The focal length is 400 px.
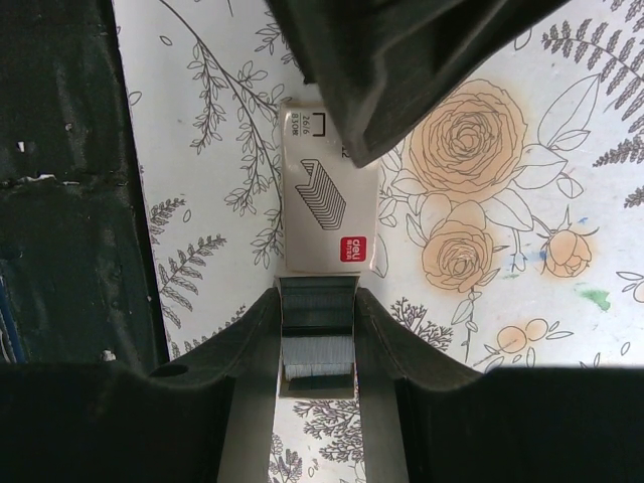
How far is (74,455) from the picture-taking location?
30mm

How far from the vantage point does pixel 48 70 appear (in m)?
0.134

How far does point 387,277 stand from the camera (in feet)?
0.490

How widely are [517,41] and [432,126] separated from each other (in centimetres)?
3.5

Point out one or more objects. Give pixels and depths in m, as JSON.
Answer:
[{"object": "small staple box", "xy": [327, 192], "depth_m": 0.124}]

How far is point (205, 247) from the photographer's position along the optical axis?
148 millimetres

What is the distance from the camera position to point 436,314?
6.04 inches

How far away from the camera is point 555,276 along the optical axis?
0.147 metres

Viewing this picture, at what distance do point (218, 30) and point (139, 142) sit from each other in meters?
0.046

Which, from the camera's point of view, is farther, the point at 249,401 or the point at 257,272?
the point at 257,272

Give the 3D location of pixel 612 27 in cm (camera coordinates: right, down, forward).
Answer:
(8.9, -6.7, 12.0)

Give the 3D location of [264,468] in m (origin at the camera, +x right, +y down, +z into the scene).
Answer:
(-0.013, 0.051, 0.090)

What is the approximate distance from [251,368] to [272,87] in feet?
0.302

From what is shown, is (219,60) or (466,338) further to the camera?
(466,338)

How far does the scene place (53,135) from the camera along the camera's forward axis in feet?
0.461

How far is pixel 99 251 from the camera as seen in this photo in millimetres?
154

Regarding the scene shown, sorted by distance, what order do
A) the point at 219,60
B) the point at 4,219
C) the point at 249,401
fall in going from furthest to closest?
the point at 4,219, the point at 219,60, the point at 249,401

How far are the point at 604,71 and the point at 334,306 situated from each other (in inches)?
4.53
